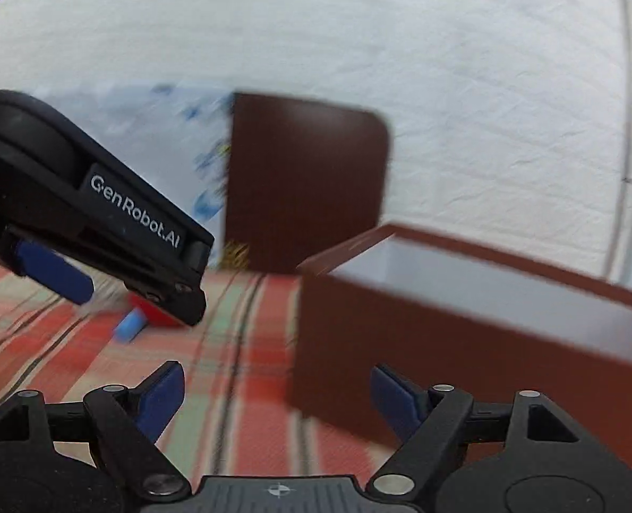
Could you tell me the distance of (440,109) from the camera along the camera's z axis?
1.662 ft

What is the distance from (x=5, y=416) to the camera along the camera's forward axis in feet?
0.203

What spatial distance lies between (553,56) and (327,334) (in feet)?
1.988

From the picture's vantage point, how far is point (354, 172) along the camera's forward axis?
1.625ft

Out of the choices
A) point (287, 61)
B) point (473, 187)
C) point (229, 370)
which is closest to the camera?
point (229, 370)

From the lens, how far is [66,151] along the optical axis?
7.6 centimetres

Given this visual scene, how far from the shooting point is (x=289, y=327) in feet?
1.198

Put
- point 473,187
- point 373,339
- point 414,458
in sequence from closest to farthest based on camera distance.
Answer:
point 414,458, point 373,339, point 473,187

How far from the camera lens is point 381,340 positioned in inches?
7.94

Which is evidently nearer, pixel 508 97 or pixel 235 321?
pixel 235 321

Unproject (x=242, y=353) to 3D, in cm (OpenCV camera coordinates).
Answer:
(-5.9, 7.9, 31.0)

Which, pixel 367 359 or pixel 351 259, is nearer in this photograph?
pixel 367 359

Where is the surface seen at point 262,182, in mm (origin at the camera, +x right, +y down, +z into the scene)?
(-67, -93, 486)

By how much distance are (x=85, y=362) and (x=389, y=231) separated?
279 mm

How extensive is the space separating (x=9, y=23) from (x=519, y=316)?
31.17 inches

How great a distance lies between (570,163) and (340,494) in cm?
67.4

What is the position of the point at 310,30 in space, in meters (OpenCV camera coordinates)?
(-0.002, -0.303, 0.465)

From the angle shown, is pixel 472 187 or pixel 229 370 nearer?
pixel 229 370

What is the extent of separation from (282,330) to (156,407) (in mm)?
258

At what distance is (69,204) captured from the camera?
77 mm

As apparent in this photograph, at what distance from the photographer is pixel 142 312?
1.042 ft

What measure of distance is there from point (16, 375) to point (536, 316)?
0.425 m

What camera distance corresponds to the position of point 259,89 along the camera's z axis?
476 millimetres
